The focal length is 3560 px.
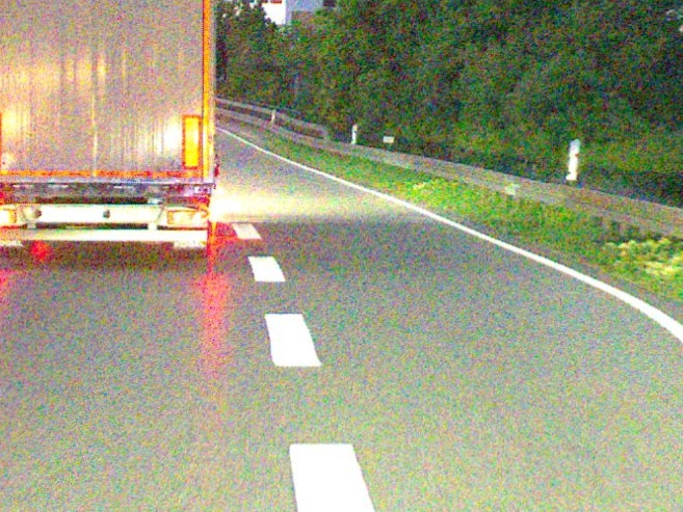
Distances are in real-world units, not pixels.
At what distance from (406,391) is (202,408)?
1847 millimetres

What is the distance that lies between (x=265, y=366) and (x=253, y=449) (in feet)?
18.5

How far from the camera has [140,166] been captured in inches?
1401

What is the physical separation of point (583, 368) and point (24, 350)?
3.72 metres

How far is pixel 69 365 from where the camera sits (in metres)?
22.2

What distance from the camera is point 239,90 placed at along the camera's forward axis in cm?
3565

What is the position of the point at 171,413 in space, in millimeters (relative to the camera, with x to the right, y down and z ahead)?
(-886, 820, 18603)

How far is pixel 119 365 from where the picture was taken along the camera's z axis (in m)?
22.3

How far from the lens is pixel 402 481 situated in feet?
49.9

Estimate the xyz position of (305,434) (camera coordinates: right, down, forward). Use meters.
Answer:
(-0.18, 0.86, 17.25)

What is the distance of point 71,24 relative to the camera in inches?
1401

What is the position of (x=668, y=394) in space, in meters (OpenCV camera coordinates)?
(1.85, 0.78, 20.09)

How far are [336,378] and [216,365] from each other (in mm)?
1281

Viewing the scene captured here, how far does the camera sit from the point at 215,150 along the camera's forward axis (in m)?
35.7

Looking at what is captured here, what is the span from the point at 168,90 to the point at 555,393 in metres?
15.8

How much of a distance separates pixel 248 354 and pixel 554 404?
4.35 meters

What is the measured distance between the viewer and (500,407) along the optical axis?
62.3 feet

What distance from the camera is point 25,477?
1517 cm
